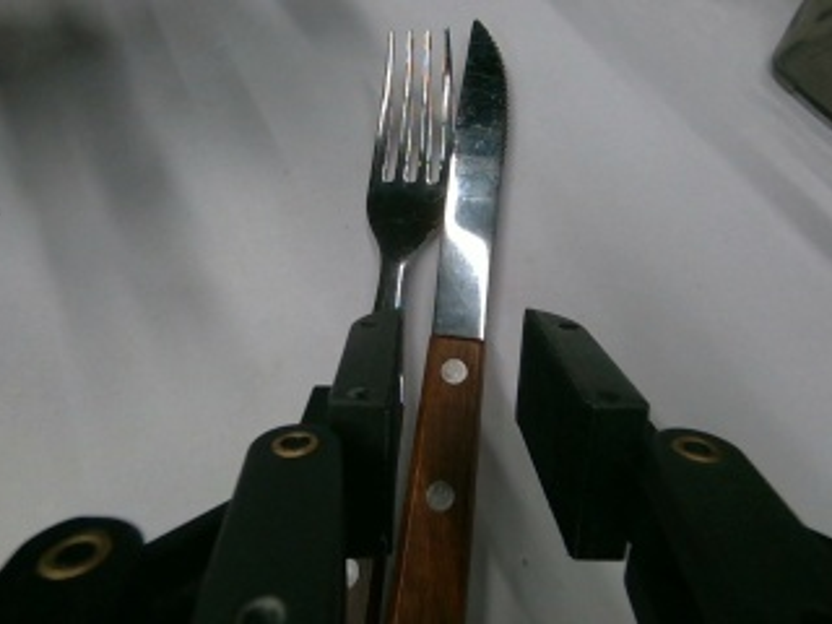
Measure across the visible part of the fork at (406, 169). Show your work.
True size: about 2.2 cm
Opposite edges: (374, 165), (446, 174)
Size in pixels = sqrt((446 - 374)^2 + (174 - 165)^2) = 73 px
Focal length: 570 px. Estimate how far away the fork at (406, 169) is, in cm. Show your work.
Distance = focal length * true size / size in pixels = 570 * 2.2 / 73 = 17.2 cm
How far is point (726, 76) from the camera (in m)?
0.17
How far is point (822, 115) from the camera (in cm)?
15.6
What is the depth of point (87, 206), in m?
0.18
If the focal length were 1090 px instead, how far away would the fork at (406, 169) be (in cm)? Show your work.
Distance = focal length * true size / size in pixels = 1090 * 2.2 / 73 = 32.8 cm
